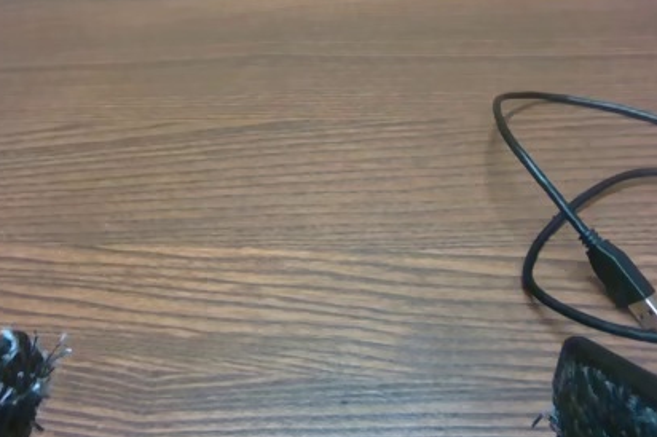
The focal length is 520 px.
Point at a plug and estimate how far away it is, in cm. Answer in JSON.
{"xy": [630, 291], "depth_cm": 23.1}
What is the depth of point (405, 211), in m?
0.296
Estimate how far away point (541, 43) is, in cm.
43.1
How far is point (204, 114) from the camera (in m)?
0.389
